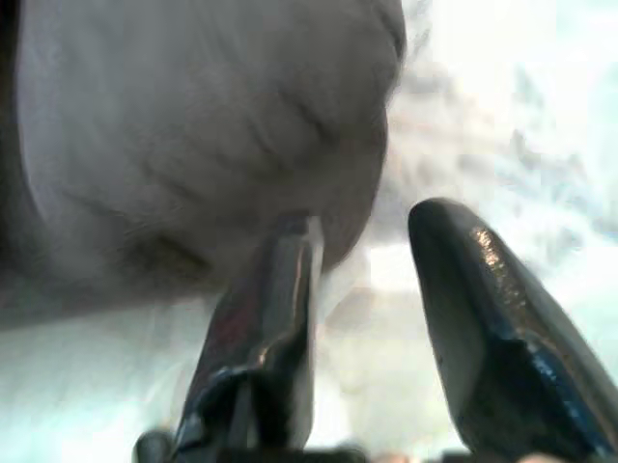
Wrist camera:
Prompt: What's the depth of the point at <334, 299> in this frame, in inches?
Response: approximately 27.2 in

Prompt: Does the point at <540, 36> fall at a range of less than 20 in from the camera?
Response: no

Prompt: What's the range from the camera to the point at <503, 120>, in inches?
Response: approximately 30.8 in

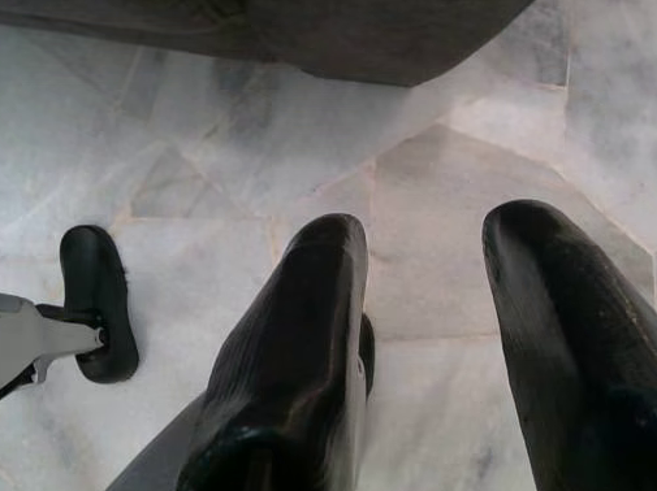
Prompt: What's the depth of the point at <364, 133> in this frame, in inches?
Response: approximately 24.6 in

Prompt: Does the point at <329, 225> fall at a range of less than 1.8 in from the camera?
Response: no

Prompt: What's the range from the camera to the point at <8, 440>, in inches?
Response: approximately 27.0 in

